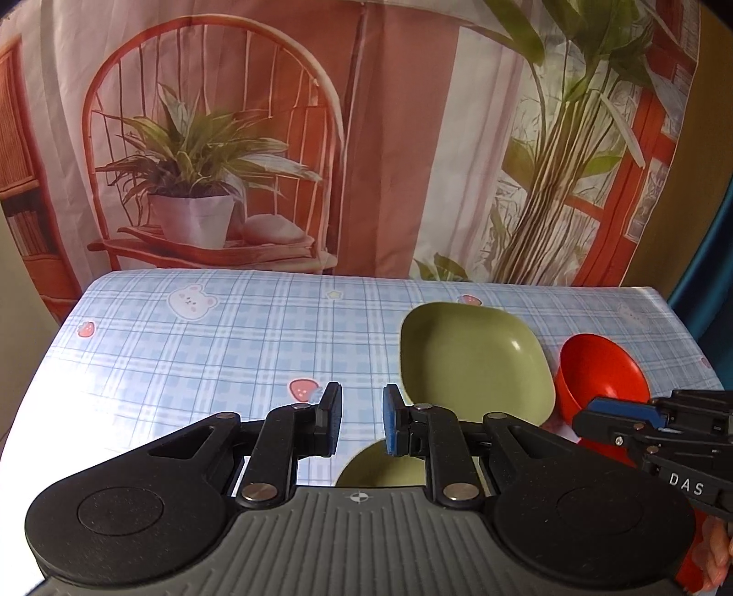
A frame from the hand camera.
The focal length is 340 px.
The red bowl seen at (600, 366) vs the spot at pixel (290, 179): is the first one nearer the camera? Yes.
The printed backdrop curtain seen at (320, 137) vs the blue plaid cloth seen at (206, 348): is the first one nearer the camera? No.
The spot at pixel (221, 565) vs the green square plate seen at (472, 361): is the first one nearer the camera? Yes.
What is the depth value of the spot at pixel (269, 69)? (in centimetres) Approximately 30.4 centimetres.
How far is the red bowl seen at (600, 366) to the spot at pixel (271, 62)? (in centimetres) Approximately 47.6 centimetres.
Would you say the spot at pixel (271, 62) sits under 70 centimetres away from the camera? Yes.
